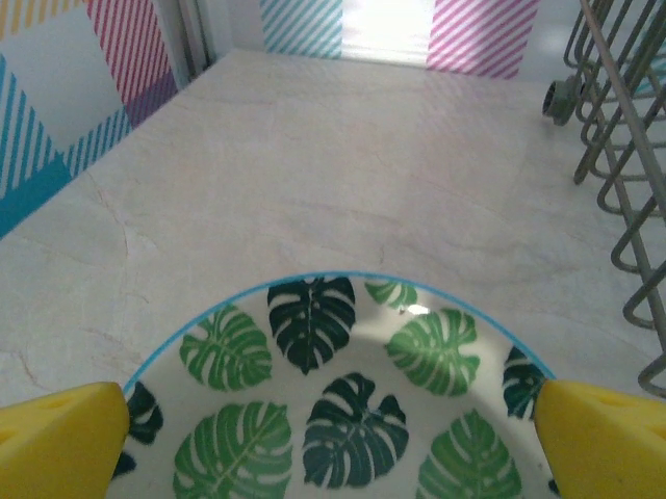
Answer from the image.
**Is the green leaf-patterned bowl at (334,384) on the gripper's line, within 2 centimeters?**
No.

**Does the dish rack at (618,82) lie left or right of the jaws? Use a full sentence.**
Aligning the TCP with the dish rack at (618,82) requires a shift to the right.

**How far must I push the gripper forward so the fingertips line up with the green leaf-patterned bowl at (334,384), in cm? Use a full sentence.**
Depth-wise, along the approach, the green leaf-patterned bowl at (334,384) lies in front of the fingers by 4 centimeters.

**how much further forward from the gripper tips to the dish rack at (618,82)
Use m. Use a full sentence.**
The gripper's remaining advance to be level with the dish rack at (618,82) is 0.13 meters.

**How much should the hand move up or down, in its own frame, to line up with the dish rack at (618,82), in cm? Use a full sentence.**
The gripper's vertical error to the dish rack at (618,82), expressed in its own frame, is 6 centimeters up.

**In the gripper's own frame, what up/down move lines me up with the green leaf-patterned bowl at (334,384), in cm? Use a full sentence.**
The up/down offset of the green leaf-patterned bowl at (334,384) from the tool axis, in the gripper's frame, is 3 centimeters down.

